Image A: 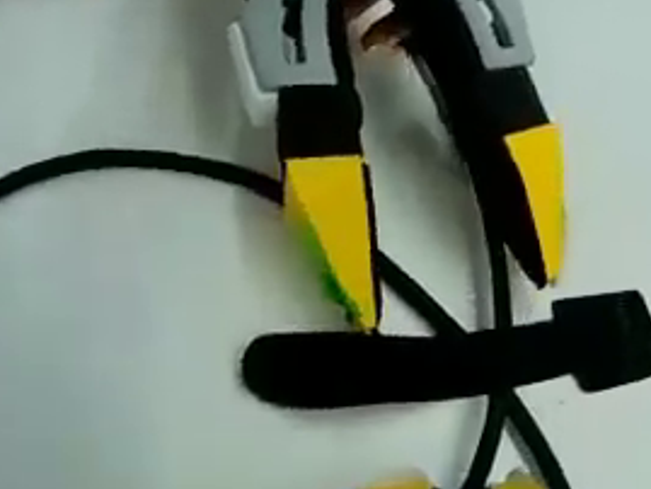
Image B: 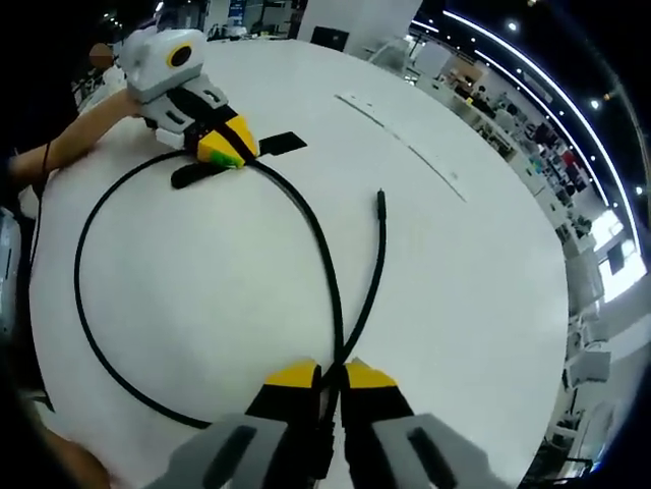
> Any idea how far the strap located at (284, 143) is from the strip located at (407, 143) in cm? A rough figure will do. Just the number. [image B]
20
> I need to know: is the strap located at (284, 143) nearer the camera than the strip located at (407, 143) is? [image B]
Yes.
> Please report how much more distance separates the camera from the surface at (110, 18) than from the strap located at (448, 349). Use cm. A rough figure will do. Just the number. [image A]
6
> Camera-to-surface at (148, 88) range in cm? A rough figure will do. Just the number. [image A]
18
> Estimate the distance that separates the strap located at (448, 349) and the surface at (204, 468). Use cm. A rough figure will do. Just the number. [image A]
8
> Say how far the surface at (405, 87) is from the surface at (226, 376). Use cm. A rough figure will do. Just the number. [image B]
86
